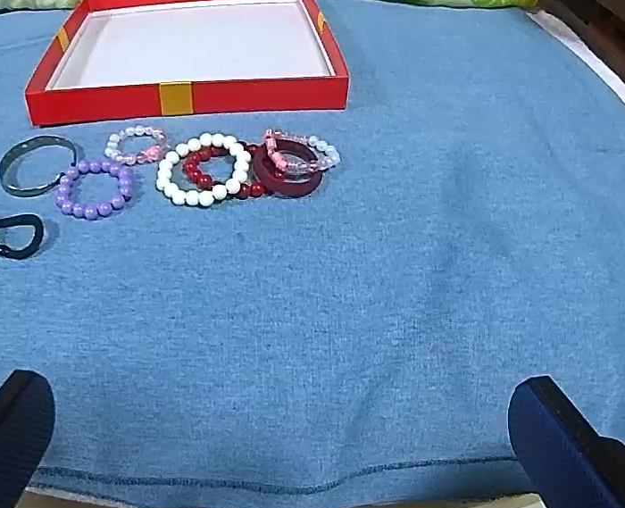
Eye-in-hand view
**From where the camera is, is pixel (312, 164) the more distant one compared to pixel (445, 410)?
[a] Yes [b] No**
[a]

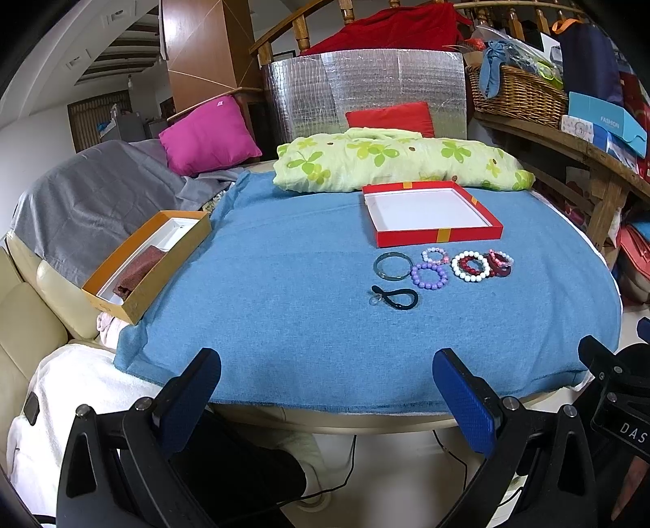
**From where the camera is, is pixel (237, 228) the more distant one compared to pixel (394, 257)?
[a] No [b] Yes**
[b]

